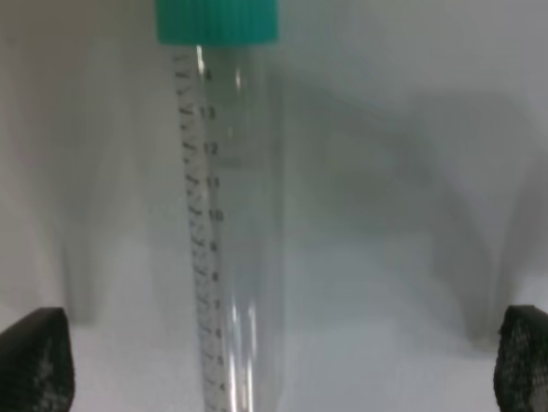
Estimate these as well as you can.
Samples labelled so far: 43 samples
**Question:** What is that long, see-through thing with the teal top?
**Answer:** It is a clear graduated tube with a cap on it.

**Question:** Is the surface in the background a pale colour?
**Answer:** Yes, the background surface is pale grey or white.

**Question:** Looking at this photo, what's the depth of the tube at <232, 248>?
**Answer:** 0.125 m

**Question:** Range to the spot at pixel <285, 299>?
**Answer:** 0.128 m

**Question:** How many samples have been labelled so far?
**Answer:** 43 samples

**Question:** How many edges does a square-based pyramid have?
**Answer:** Eight edges

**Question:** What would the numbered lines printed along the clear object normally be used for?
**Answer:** Measuring liquid volume

